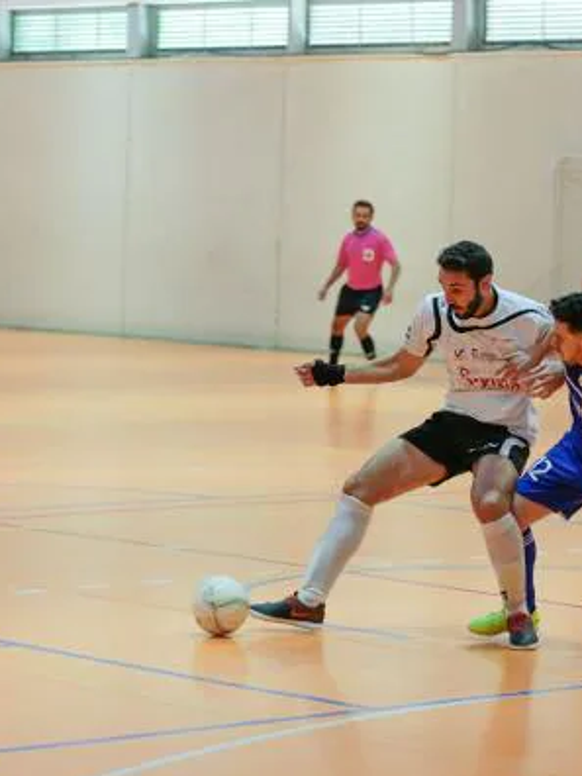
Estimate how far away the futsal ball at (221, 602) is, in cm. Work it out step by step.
Opposite edges: (221, 574), (221, 637)
Actual size ≈ 26.6 cm
Size in the image = 637 - 574 = 63 px
Focal length ≈ 2200 px
Distance from the camera = focal length · actual size / size in the image = 2200 · 26.6 / 63 = 928.9 cm
